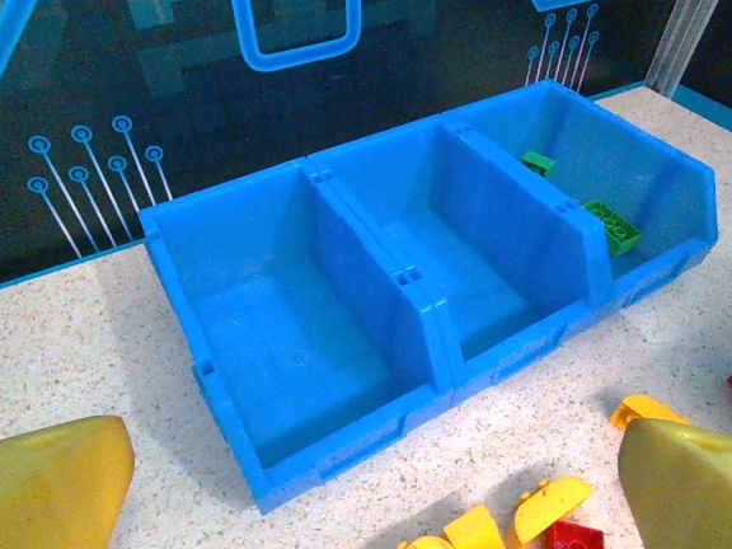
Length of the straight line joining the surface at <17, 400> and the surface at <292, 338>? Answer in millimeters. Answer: 233 mm
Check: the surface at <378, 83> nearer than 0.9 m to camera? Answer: yes
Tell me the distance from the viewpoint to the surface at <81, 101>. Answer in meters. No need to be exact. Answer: 0.44 m
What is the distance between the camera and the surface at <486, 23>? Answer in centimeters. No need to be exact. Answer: 59 cm
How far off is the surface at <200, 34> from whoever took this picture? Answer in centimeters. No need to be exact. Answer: 45 cm
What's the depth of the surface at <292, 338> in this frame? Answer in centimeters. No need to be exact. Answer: 45 cm
